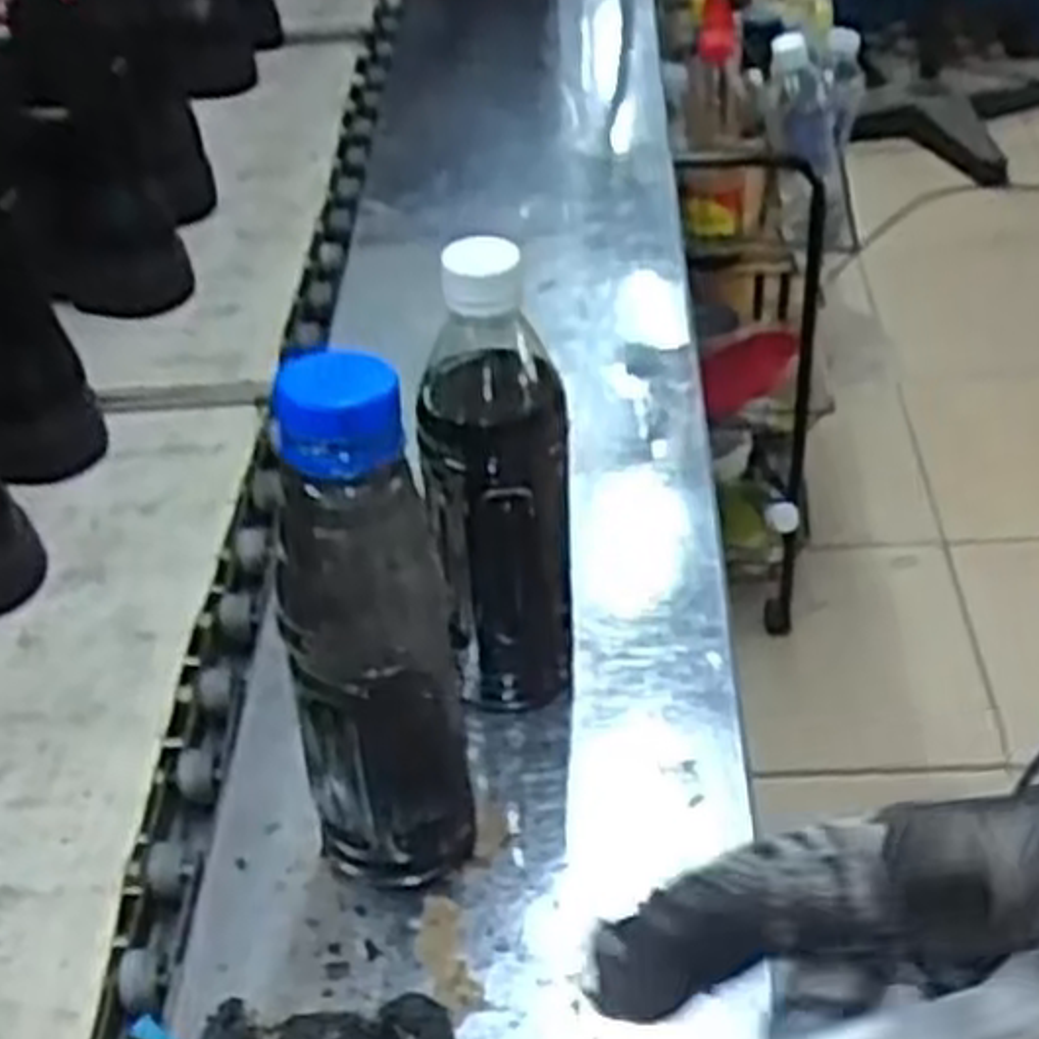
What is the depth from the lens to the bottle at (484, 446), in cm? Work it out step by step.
Edges: (478, 235), (513, 713)
Physical size across the view ~ 20.5 cm
Apparent size = sqrt((513 - 478)**2 + (713 - 235)**2) = 479 px
Focal length ~ 1430 px
Distance from the camera = focal length * physical size / apparent size = 1430 * 20.5 / 479 = 61.2 cm
